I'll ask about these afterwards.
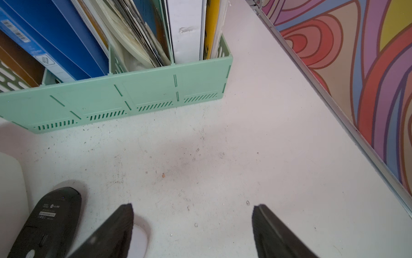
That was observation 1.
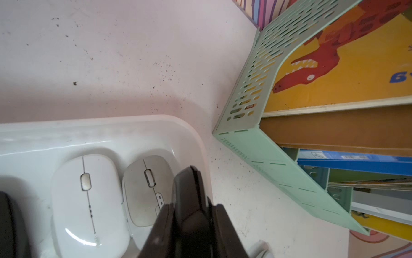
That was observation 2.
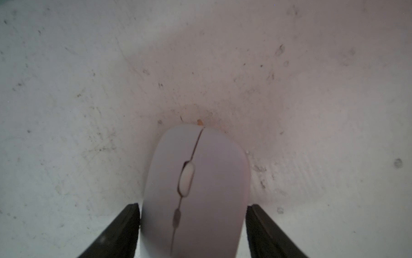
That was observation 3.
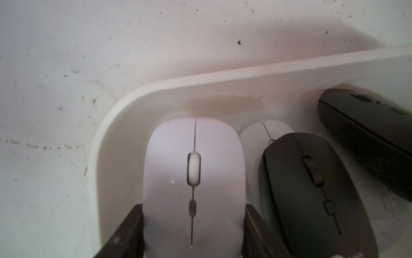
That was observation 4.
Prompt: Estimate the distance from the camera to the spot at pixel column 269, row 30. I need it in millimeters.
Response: roughly 163 mm

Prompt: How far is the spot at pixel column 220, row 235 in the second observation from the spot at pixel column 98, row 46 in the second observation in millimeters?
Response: roughly 228 mm

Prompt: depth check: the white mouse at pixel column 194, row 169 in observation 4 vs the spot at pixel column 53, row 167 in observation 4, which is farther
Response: the spot at pixel column 53, row 167 in observation 4

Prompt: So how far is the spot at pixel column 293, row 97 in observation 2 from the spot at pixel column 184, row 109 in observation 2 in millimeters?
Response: roughly 149 mm

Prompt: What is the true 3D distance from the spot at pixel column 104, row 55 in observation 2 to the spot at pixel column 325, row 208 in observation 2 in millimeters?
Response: roughly 421 mm

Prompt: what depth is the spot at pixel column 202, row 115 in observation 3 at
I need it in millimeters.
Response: roughly 100 mm

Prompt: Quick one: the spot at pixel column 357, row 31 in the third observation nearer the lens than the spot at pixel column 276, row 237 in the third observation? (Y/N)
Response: N

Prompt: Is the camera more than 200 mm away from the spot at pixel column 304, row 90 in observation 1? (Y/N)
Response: Y

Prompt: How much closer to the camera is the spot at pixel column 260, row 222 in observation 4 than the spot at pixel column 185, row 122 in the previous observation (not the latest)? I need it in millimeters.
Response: 22 mm

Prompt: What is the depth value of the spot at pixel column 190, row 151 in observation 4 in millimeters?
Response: roughly 82 mm

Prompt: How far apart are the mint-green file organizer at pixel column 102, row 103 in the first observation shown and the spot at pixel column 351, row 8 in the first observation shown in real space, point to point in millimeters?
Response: roughly 459 mm

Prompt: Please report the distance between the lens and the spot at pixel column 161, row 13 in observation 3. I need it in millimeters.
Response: roughly 90 mm

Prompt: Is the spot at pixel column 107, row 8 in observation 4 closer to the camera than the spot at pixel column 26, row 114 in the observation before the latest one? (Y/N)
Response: N

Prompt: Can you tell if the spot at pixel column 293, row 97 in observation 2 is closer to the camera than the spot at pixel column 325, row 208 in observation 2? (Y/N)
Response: Y

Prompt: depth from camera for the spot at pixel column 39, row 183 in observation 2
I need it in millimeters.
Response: roughly 141 mm

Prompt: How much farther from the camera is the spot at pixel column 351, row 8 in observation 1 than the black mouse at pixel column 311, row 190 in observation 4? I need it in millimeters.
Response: 200 mm

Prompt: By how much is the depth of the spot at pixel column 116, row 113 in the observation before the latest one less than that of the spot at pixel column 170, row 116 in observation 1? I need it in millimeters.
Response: 172 mm

